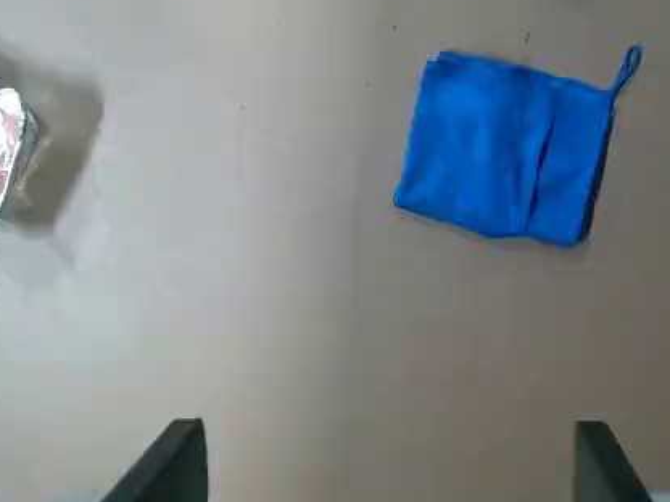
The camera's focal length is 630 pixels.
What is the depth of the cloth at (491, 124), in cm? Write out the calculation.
Physical size: about 16.9 cm
Edge pixels: (416, 107), (605, 151)
Apparent size = sqrt((605 - 416)^2 + (151 - 107)^2) = 194 px
Depth = focal length * physical size / apparent size = 630 * 16.9 / 194 = 54.9 cm
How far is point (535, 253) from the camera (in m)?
0.568
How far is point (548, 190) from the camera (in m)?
0.550
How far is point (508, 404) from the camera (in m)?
0.587
